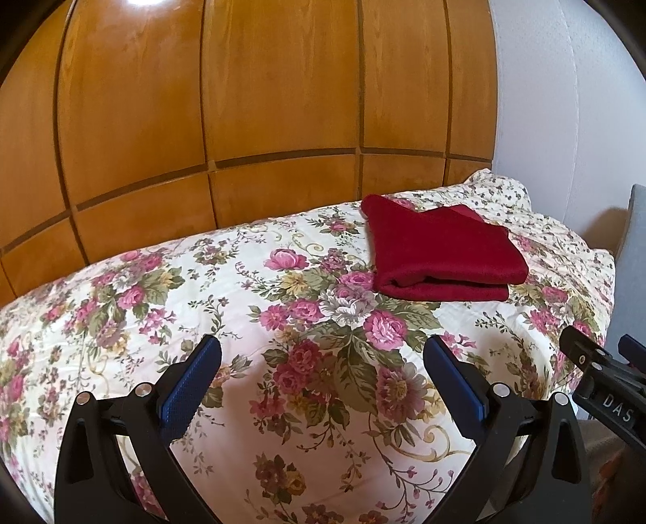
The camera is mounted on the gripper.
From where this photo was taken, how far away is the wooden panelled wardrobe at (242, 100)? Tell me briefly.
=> Roughly 0.434 metres from the viewpoint.
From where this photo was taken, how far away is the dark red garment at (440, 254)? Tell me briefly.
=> Roughly 0.276 metres from the viewpoint.
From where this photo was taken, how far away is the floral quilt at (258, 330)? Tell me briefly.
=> Roughly 0.261 metres from the viewpoint.
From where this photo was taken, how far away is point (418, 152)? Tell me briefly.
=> Roughly 0.696 metres from the viewpoint.
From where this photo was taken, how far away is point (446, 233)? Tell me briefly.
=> Roughly 0.313 metres from the viewpoint.
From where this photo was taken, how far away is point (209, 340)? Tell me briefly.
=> Roughly 0.096 metres from the viewpoint.
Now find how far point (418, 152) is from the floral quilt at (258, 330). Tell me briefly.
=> Approximately 0.728 metres.
